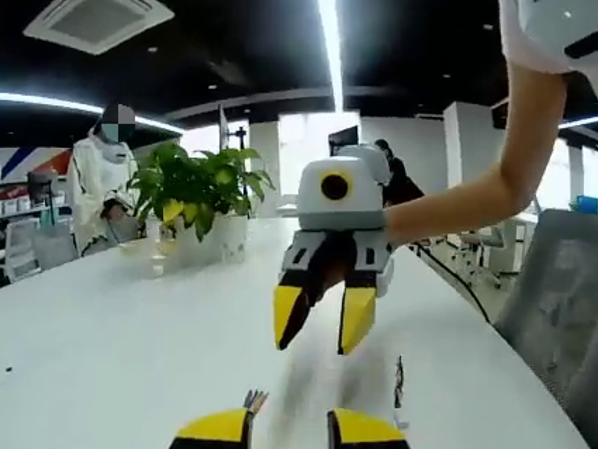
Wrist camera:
Prompt: Judging from the image, how far is the white table at (59,346) from the spot at (480,256)? [m] A rough figure will do. Return JSON.
Response: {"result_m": 3.8}

Prompt: Please determine how far apart the spot at (310,52) and the spot at (311,390) are. [m] A rough figure will do. Return JSON.
Response: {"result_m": 4.0}

Prompt: In the actual world, the spot at (249,55) is how far from the spot at (470,165)? [m] A rough figure will do. Return JSON.
Response: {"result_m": 3.7}

